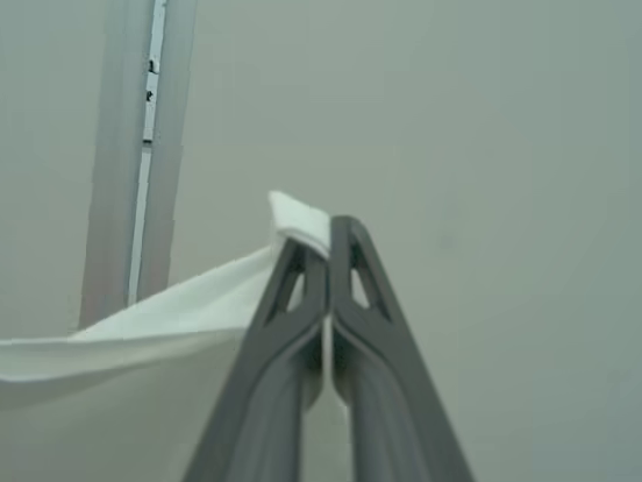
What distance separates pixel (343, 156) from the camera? 503 mm
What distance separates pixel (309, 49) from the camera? 486 mm
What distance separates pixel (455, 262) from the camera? 504 mm
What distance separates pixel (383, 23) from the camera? 488 mm
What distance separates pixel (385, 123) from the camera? 497 mm
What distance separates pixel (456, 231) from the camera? 501 mm
